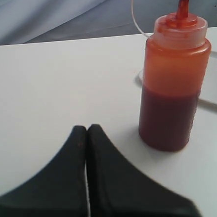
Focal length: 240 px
depth from camera for the bottle at (173, 85)
Tell me briefly.
11.3 in or so.
Give the true size of the bottle at (173, 85) along its longest axis. Tell me briefly.
Somewhere around 7.6 in.
